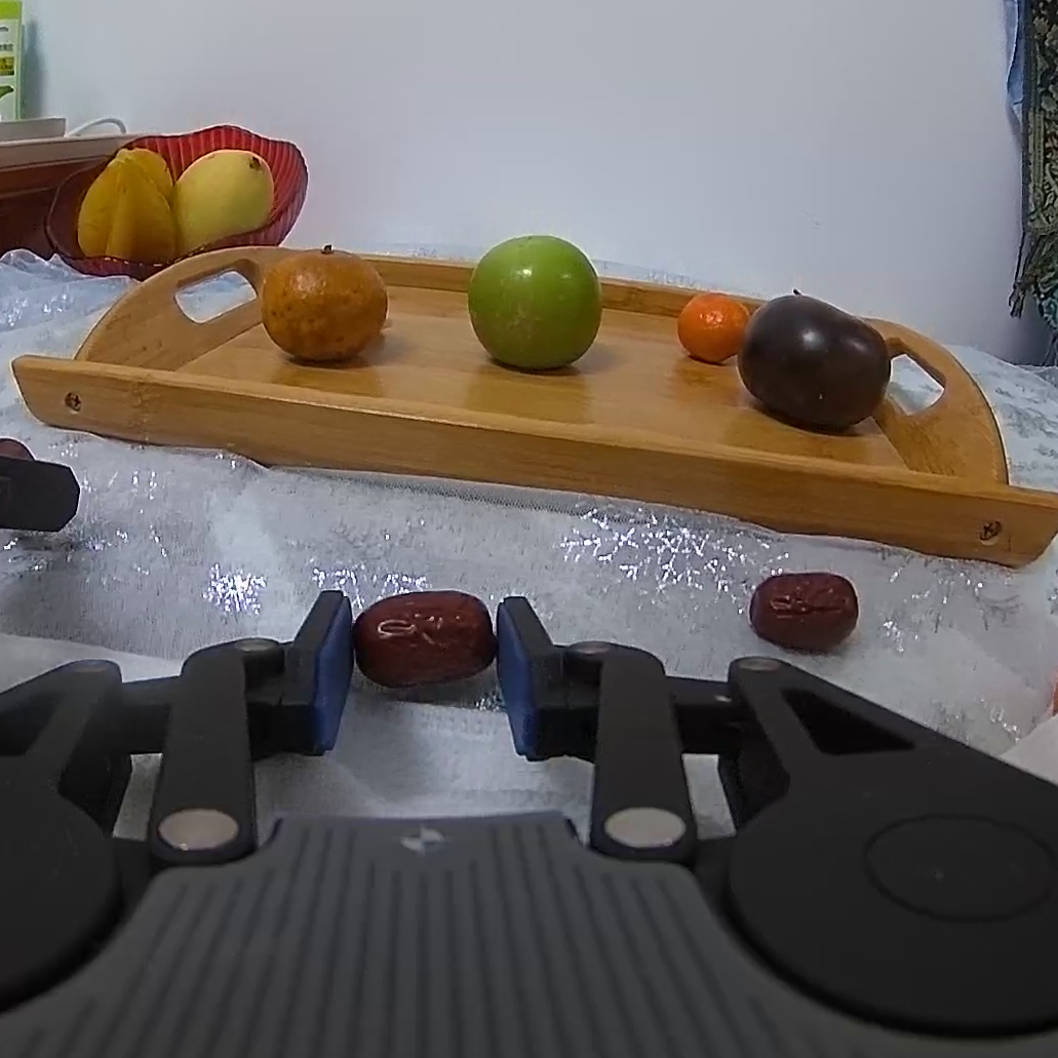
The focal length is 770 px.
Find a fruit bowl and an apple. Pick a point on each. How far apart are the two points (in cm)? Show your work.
Fruit bowl: pixel (288, 190), depth ~ 57.9 cm
Apple: pixel (534, 291), depth ~ 30.4 cm
Gap across the image ~ 20.3 cm
Depth gap = 57.9 - 30.4 = 27.5 cm
Total distance = sqrt(gap across the image**2 + depth gap**2) = sqrt(20.3**2 + 27.5**2) = 34.2 cm
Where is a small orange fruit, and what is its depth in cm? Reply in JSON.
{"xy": [716, 319], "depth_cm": 34.2}
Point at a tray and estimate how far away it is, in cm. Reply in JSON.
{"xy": [893, 491], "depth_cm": 19.5}
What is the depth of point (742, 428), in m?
0.276
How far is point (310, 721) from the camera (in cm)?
9.8
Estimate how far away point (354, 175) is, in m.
0.759
